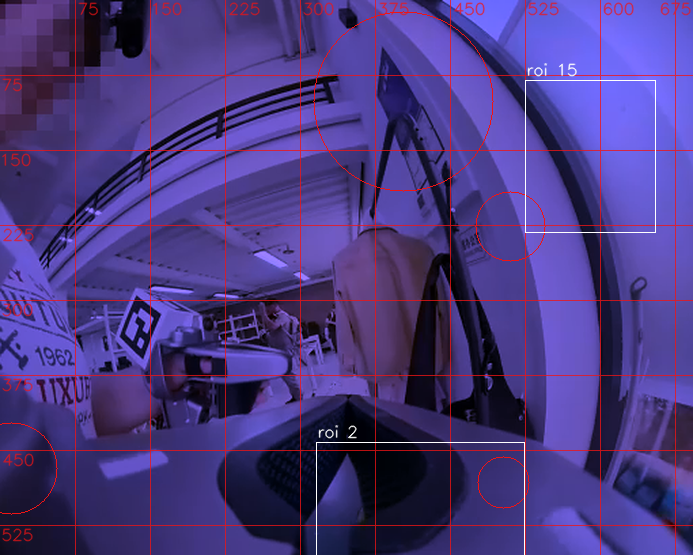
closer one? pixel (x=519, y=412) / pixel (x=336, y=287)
pixel (x=519, y=412)
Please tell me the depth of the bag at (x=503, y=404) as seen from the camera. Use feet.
1.1 feet
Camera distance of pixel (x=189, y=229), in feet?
8.6 feet
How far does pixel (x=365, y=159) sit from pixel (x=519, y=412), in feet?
6.8 feet
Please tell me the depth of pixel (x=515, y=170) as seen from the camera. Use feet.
1.3 feet
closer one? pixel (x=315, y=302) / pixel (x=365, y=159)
pixel (x=365, y=159)
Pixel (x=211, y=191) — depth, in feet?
5.5 feet
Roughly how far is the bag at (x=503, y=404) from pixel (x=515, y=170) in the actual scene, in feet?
1.8 feet
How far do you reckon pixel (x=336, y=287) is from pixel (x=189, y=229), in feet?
9.5 feet
